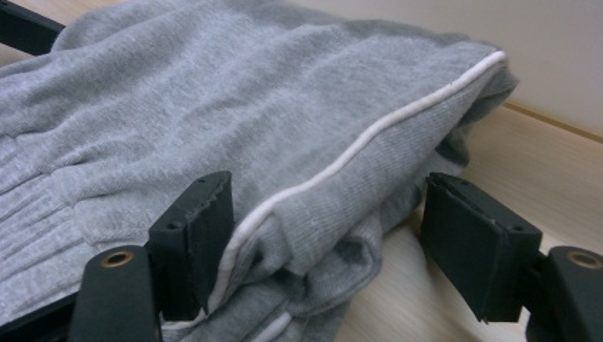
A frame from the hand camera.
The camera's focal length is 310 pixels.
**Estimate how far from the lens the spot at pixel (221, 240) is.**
Close to 7.9 cm.

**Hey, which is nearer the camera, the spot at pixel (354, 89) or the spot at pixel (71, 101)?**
The spot at pixel (354, 89) is nearer.

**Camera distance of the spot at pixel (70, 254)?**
Depth: 9.4 cm.

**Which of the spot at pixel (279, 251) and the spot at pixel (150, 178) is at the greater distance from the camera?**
It's the spot at pixel (150, 178).

